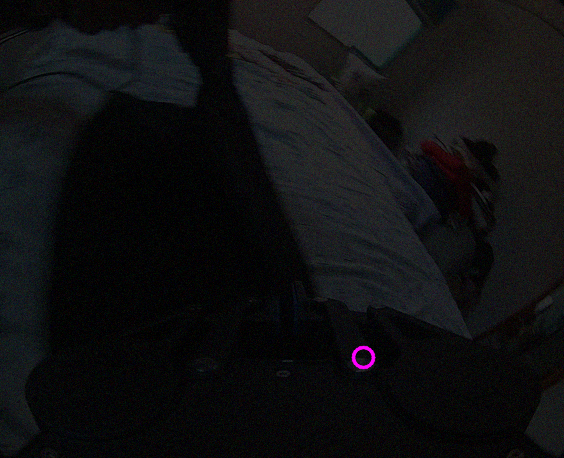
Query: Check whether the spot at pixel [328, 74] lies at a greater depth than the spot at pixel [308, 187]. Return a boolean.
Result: true
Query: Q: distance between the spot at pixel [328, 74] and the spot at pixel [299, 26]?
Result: 59 cm
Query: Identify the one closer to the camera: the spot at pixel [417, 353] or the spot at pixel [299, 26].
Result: the spot at pixel [417, 353]
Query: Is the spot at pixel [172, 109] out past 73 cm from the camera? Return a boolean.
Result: false
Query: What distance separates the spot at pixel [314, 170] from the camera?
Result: 47 cm
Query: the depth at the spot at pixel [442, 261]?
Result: 171 cm
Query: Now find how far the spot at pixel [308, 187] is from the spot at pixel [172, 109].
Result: 24 cm
